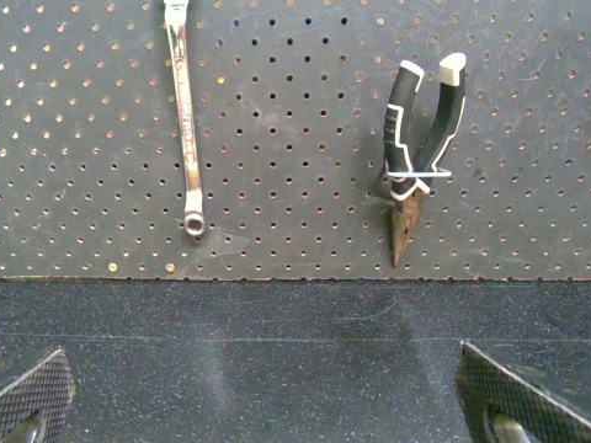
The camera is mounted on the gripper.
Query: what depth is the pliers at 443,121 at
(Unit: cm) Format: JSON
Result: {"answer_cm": 29.5}
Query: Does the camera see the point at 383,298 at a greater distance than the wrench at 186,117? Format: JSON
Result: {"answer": true}
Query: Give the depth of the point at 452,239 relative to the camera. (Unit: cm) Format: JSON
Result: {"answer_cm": 35.7}
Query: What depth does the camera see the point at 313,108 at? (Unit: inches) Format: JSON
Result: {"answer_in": 12.2}
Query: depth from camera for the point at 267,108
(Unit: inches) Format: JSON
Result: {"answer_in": 12.1}
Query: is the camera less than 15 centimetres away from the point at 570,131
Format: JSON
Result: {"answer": false}
